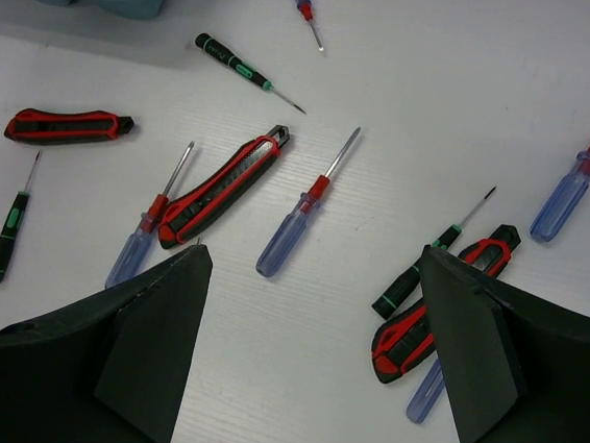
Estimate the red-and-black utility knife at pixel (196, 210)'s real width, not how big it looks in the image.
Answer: 3.1 cm
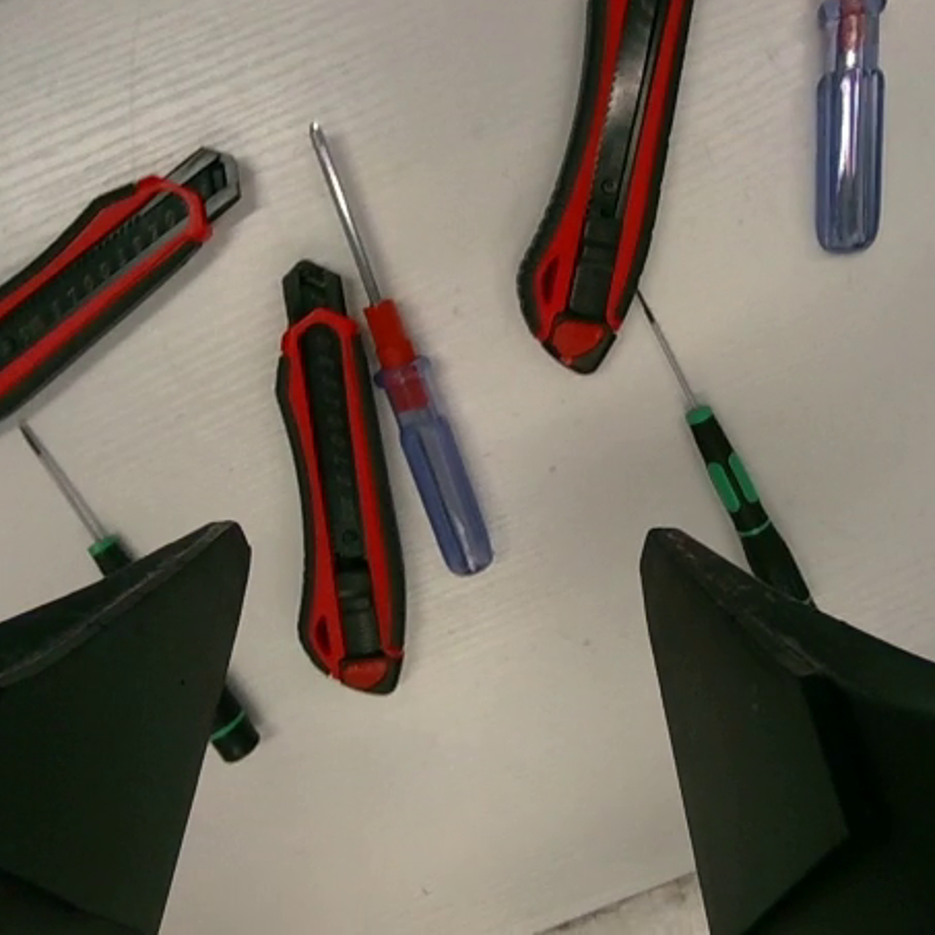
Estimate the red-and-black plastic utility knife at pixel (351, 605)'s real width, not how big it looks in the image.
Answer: 3.0 cm
